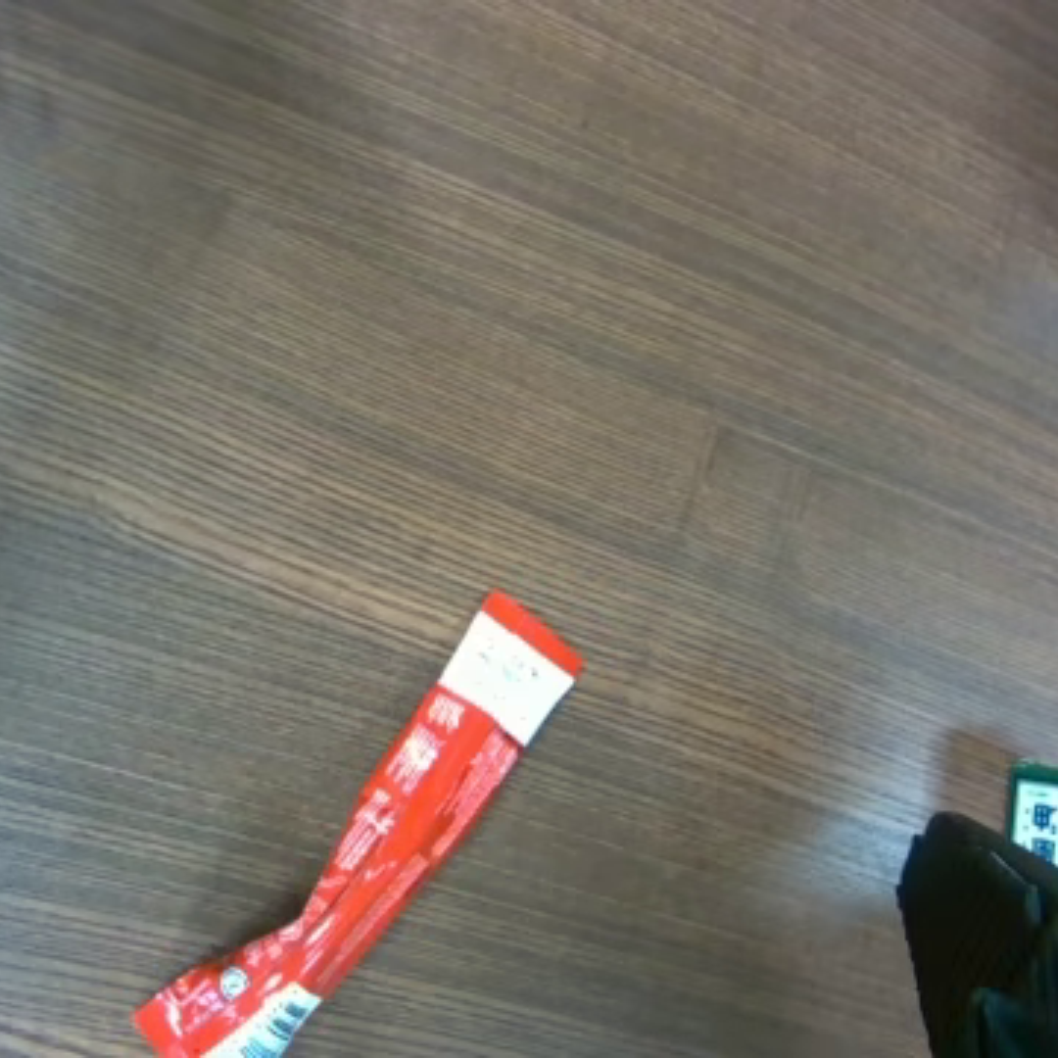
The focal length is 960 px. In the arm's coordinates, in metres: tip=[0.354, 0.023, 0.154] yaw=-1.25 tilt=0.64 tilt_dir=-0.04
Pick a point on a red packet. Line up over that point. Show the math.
Red packet: at (230, 1012)
Going straight down, the gripper lands at: (269, 739)
Error right in the image: about -0.008 m
Error up in the image: about -0.067 m
Image right, in the arm's axes = (cos(yaw), sin(yaw)) = (cos(-1.25), sin(-1.25)) = (0.315, -0.949)
Image up, in the arm's axes = (-sin(yaw), cos(yaw)) = (0.949, 0.315)
Move = error right * image right + error up * image up = -0.008 * (0.315, -0.949) + (-0.067) * (0.949, 0.315) = (-0.066, -0.014) m
Goal = tip + move = (0.354, 0.023) + (-0.066, -0.014) = (0.288, 0.009) m
Distance to move = sqrt((-0.066)^2 + (-0.014)^2) = 0.067 m
Lined up before the move (within 0.02 m)? 0.067 >= 0.02, so no
